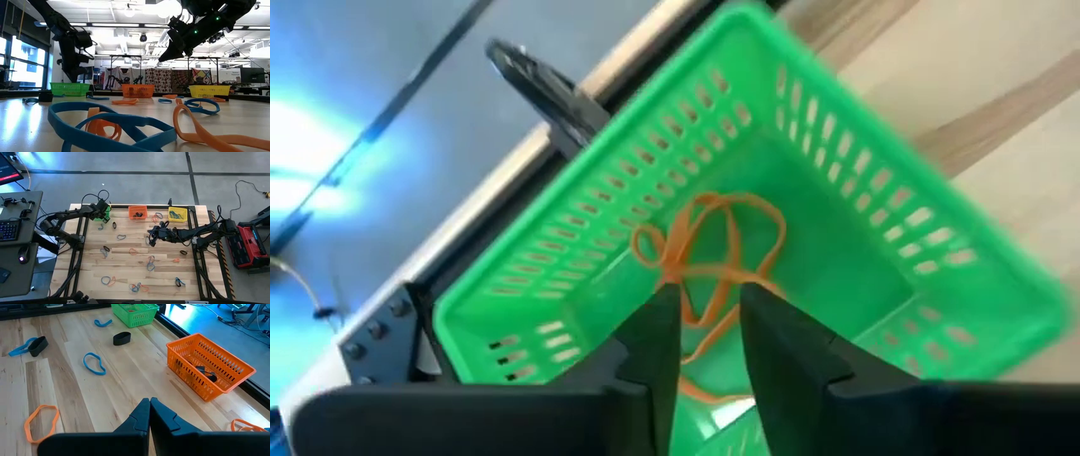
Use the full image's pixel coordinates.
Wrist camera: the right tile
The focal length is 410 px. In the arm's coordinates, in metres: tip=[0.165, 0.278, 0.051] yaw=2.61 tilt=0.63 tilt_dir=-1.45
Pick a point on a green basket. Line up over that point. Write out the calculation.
Green basket: at (802, 241)
Going straight down, the gripper lands at: (761, 298)
Error right in the image ≈ 0.016 m
Error up in the image ≈ 0.021 m
Image right, in the arm's axes = (cos(yaw), sin(yaw)) = (cos(2.61), sin(2.61)) = (-0.862, 0.507)
Image up, in the arm's axes = (-sin(yaw), cos(yaw)) = (-0.507, -0.862)
Move = error right · image right + error up · image up = 0.016 · (-0.862, 0.507) + 0.021 · (-0.507, -0.862) = (-0.024, -0.010) m
New position = tip + move = (0.165, 0.278) + (-0.024, -0.010) = (0.141, 0.268) m
Length of the move = √((-0.024)² + (-0.010)²) = 0.026 m
Already lined up (within 0.02 m)? 0.026 ≥ 0.02, so no
